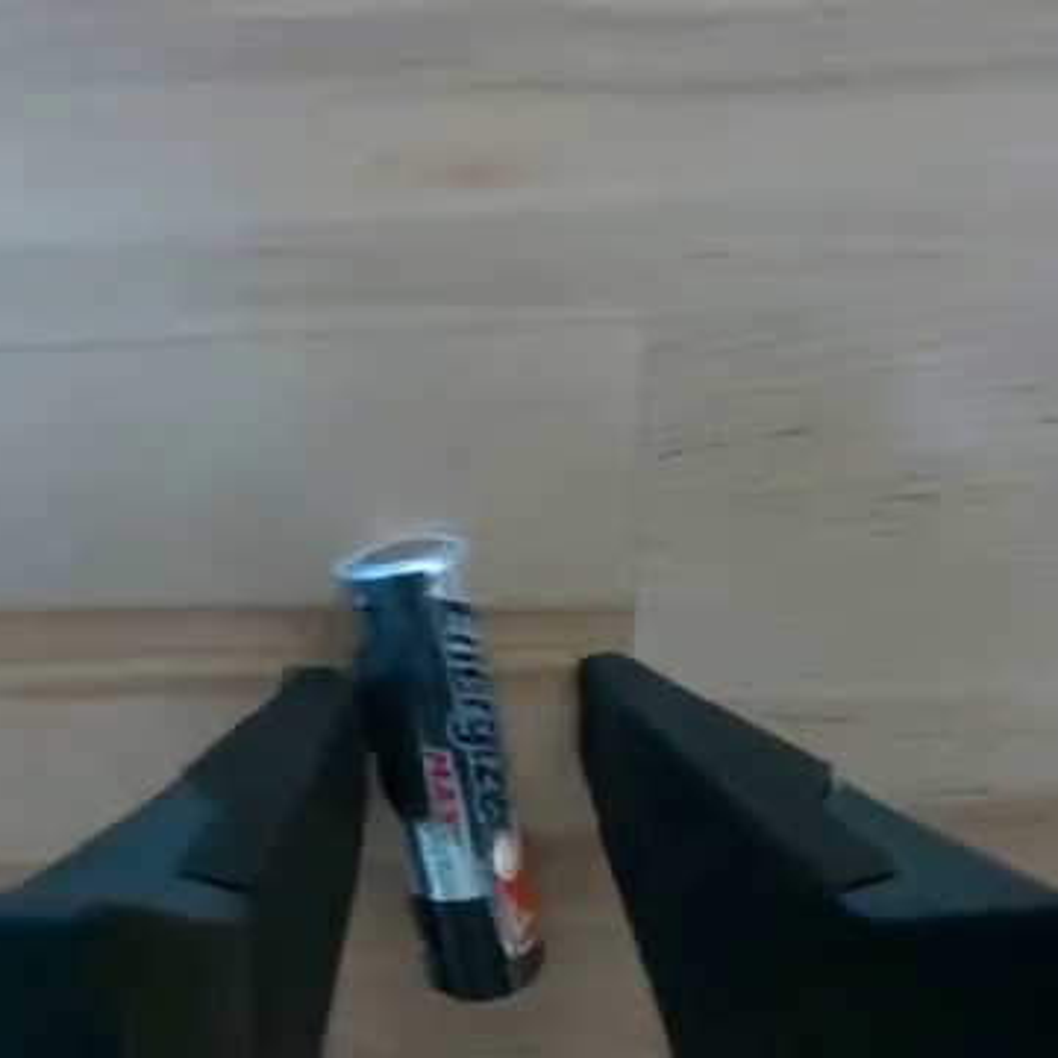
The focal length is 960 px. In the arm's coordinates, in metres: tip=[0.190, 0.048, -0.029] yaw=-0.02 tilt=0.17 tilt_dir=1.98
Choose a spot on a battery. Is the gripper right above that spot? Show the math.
Battery: pixel (421, 674)
Spot straight below the gripper: (493, 703)
Gap right in the picture ≈ -0.007 m
Gap up in the picture ≈ 0.011 m
Picture right, in the arm's axes = (cos(yaw), sin(yaw)) = (cos(-0.02), sin(-0.02)) = (1.000, -0.020)
Picture up, in the arm's axes = (-sin(yaw), cos(yaw)) = (0.020, 1.000)
Move = gap right · picture right + gap up · picture up = -0.007 · (1.000, -0.020) + 0.011 · (0.020, 1.000) = (-0.007, 0.011) m
Goal = tip + move = (0.190, 0.048) + (-0.007, 0.011) = (0.183, 0.059) m
Length of the move = √((-0.007)² + 0.011²) = 0.013 m
Lined up (within 0.02 m)? 0.013 < 0.02, so yes
